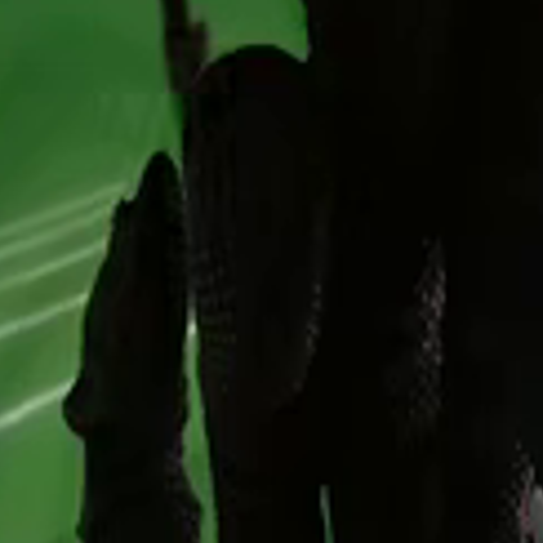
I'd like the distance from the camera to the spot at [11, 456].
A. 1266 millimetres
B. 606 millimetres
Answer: A
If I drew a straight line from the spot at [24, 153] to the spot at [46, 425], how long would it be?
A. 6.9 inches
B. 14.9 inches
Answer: B
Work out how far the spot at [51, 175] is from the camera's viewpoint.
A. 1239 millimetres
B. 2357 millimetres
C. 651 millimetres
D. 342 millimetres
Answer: A
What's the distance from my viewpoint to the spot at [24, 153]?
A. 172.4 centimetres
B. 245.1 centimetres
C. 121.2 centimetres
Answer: C
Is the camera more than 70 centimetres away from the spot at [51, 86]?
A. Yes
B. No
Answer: A
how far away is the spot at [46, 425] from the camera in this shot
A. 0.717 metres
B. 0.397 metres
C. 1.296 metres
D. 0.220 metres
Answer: C
